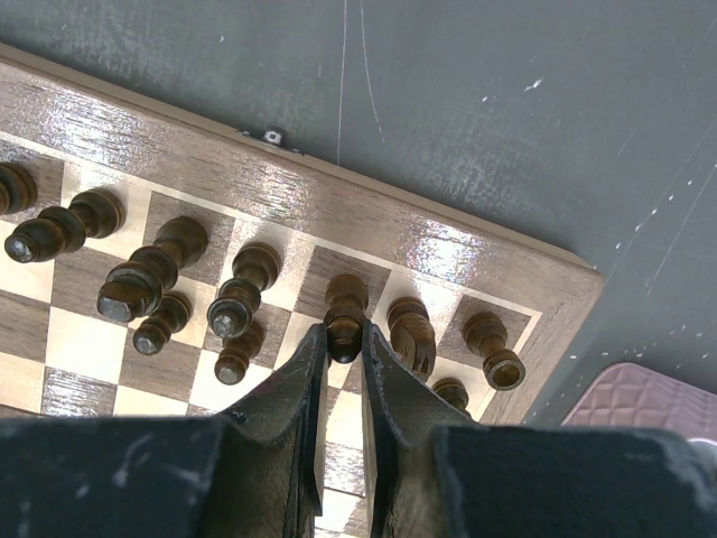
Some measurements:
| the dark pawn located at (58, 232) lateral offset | 8.4 cm left. |
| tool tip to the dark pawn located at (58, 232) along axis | 1.1 cm. |
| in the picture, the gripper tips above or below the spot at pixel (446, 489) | Above. |
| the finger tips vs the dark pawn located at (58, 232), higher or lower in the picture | Lower. |
